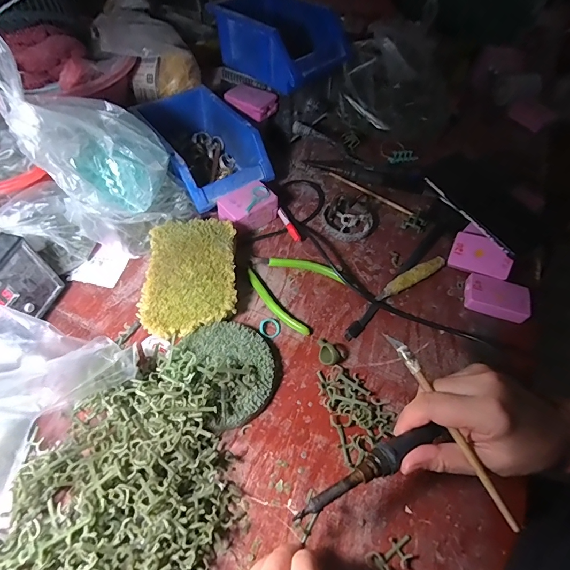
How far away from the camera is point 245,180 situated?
50.1 cm

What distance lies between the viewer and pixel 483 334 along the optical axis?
0.43 metres

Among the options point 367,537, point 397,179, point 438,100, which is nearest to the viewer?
point 367,537

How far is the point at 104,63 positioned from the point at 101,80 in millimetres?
34

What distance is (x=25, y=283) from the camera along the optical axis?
1.193 ft

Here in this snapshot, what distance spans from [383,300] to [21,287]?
0.38 metres

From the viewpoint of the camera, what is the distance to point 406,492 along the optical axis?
0.33 metres

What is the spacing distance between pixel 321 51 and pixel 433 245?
1.095ft

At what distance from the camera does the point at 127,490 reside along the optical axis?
0.28 meters

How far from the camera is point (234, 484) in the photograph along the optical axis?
1.058ft

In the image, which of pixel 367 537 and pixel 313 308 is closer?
pixel 367 537

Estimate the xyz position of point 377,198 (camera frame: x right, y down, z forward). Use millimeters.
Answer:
(136, -127, 547)

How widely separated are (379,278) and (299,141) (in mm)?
291

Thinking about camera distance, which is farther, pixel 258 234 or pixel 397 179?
pixel 397 179

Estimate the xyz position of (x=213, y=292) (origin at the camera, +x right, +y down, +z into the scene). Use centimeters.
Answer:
(-7.5, 0.8, 39.0)

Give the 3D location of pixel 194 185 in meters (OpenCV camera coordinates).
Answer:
(-0.112, -0.123, 0.460)

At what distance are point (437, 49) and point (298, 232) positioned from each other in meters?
0.49

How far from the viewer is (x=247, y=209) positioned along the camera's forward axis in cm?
46.1

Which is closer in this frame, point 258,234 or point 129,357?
point 129,357

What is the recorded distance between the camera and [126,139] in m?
0.40

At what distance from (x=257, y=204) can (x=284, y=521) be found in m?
0.34

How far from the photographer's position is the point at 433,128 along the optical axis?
1.957ft

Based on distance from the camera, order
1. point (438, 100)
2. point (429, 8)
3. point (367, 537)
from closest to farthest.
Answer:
point (367, 537)
point (438, 100)
point (429, 8)
